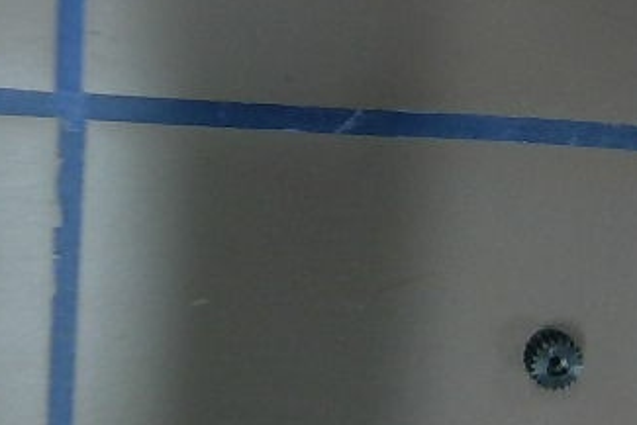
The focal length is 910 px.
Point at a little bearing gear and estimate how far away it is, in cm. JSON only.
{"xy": [551, 353], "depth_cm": 36.2}
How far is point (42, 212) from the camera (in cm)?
34.5
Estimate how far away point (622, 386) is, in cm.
37.3
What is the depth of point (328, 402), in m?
0.366
